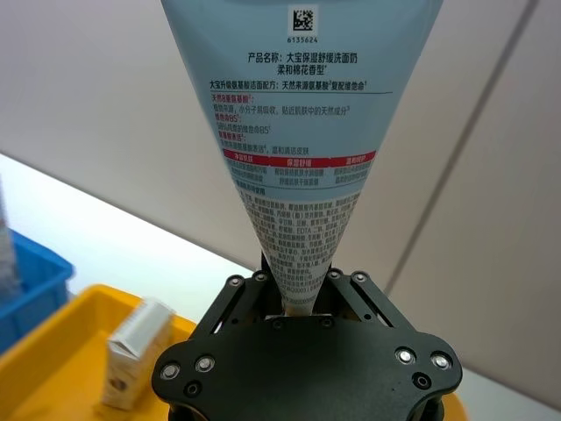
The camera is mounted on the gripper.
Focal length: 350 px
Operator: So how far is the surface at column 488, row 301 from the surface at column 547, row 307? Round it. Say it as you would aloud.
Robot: Six centimetres.
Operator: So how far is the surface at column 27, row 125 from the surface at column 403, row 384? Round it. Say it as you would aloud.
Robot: Seventy-nine centimetres.
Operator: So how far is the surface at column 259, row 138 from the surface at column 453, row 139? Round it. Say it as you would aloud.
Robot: Thirty-three centimetres.
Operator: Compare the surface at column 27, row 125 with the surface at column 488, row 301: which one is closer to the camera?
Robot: The surface at column 488, row 301.
